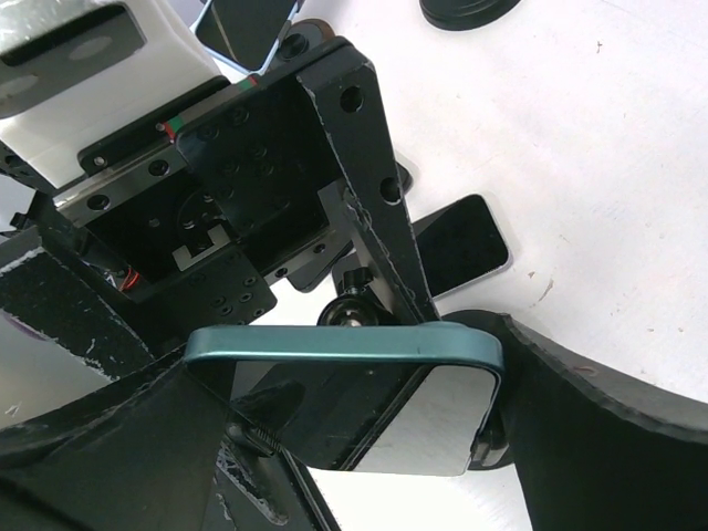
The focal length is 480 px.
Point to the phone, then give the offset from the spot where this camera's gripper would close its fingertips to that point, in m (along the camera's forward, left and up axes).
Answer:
(339, 345), offset (-0.038, 0.006, 0.001)

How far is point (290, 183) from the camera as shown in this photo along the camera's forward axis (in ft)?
0.555

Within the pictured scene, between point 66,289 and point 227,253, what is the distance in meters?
0.057

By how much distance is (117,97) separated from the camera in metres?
0.131

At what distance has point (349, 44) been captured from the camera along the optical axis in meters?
0.143

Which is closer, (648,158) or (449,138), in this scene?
(648,158)

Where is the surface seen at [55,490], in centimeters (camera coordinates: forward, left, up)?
(6.2, 3.9, -2.9)

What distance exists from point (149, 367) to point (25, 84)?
75 mm

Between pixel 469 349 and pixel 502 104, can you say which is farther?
pixel 502 104

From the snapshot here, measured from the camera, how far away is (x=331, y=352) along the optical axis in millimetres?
110

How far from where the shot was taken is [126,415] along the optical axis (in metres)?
0.082

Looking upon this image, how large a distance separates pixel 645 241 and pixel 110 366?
341 mm

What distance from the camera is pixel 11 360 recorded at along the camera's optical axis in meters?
0.601

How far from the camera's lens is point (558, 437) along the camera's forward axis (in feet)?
0.308

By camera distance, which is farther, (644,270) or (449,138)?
(449,138)

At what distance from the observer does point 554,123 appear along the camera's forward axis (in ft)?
1.292

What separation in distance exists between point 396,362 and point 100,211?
102 millimetres

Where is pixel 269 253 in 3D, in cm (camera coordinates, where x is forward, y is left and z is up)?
(19.3, 3.4, 0.5)
